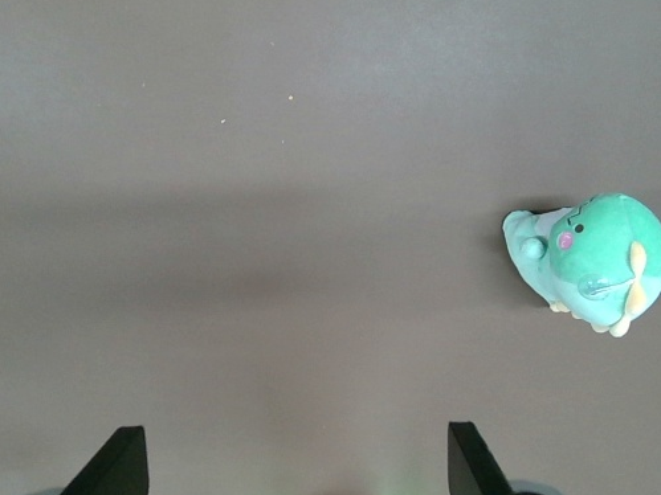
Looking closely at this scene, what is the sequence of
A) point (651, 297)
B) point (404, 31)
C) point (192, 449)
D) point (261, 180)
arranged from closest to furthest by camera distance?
point (651, 297) → point (404, 31) → point (261, 180) → point (192, 449)

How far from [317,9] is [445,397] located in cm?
50.1

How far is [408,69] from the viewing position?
1.873 ft

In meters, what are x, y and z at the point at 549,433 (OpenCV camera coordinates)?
(0.294, 0.250, 0.685)

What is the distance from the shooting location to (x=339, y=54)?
0.568m

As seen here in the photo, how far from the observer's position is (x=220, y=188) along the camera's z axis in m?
0.610

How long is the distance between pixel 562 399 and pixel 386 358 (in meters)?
0.241

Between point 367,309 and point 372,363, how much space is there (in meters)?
0.075

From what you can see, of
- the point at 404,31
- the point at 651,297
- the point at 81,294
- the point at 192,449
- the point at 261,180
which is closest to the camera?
the point at 651,297

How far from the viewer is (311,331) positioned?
65.3 cm

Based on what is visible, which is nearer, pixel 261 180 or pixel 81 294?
pixel 261 180

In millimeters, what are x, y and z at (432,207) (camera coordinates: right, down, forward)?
(121, -48, 610)

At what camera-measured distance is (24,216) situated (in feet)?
2.045

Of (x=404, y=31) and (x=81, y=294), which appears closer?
(x=404, y=31)

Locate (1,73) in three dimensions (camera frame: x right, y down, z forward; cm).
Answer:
(-37.5, -19.9, 58.1)

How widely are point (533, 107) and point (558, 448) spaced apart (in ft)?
1.483

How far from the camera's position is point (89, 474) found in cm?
12.1

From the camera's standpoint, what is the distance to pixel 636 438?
684 millimetres

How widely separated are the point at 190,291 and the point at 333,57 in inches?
13.00

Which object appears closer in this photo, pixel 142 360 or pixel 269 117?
pixel 269 117

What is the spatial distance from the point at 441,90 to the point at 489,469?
0.518 m

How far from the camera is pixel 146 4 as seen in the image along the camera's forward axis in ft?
1.835

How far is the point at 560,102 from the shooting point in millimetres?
576
